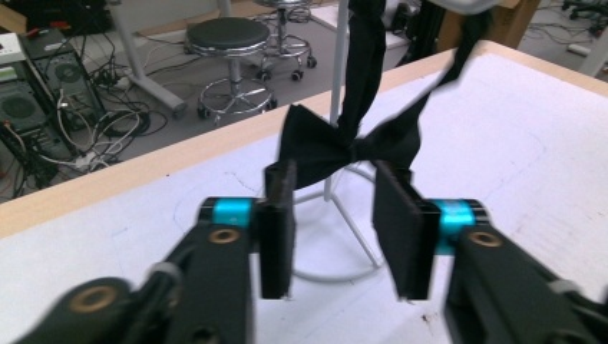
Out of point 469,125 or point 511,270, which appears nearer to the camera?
point 511,270

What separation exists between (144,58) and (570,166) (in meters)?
2.195

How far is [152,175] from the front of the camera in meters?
0.346

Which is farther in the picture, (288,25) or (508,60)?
(288,25)

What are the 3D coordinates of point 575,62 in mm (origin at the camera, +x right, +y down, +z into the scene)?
(1864, -755, 2122)

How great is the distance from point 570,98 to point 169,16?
1.709 metres

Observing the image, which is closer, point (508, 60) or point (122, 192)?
point (122, 192)

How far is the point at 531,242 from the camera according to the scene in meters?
0.275

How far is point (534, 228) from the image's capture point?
0.938 ft

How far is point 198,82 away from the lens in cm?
175.1

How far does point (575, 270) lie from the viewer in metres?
0.257

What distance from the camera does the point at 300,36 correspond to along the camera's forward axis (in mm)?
2246

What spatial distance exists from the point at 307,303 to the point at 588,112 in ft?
1.578

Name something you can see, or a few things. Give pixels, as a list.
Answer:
- bow tie (344,148)

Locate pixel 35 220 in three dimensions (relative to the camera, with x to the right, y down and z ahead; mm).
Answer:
(-261, 46, 300)

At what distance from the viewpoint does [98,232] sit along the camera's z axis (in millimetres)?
268

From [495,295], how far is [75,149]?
1.547 meters

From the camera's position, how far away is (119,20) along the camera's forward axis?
1443 mm
